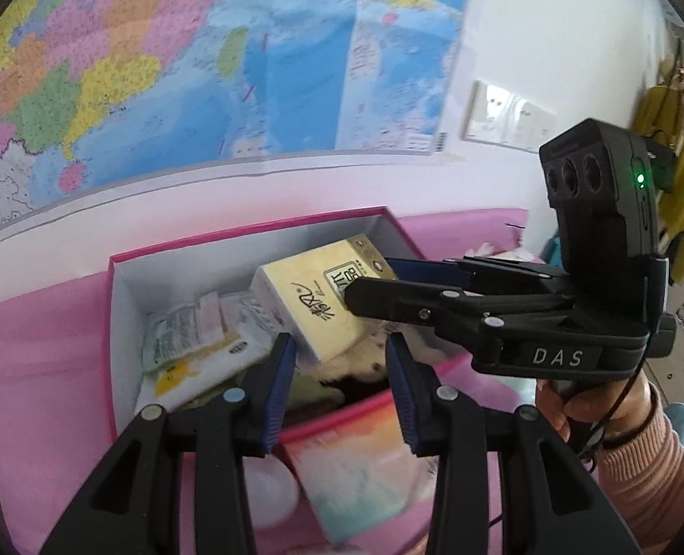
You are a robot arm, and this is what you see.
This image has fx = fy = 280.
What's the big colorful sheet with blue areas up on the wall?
It's a map.
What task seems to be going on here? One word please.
Packing
How far would I have to move to get from point 568,336 to the pink box seen at 121,331 in a straight line, in centimeters? Digits only.
29.1
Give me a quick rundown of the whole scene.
A person is using a black hand-held gripper to hold a pale yellow packet over an open box with pink edges. The box already has some packets and other items in it and sits on a pink surface. A colorful map hangs on the white wall behind.
I need to know which of the pink box seen at 121,331 and point 568,336 is farther from the camera.
pink box seen at 121,331
By what amount is point 247,127 deeper than point 412,370, in centimeters? Digits only.
12.5
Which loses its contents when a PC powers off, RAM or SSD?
RAM
Find the distance between point 412,132 and the camera. Measure in centimeters. Digits only.
28.8
